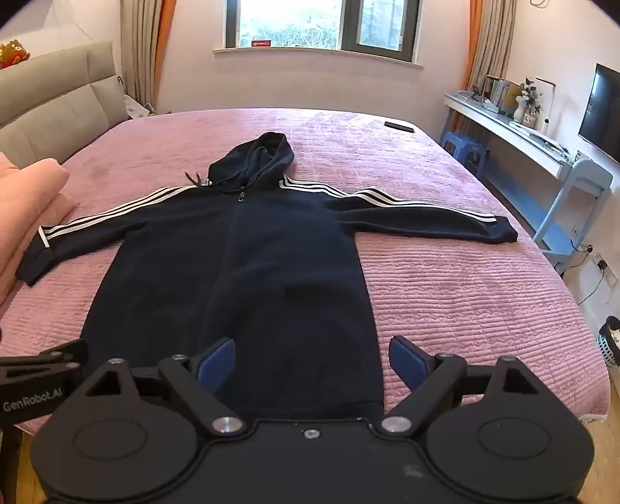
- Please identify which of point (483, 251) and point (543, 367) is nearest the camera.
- point (543, 367)
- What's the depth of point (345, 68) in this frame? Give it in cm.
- about 186.1 cm
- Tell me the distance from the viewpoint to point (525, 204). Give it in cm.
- about 172.8 cm
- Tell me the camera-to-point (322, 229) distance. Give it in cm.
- about 62.3 cm
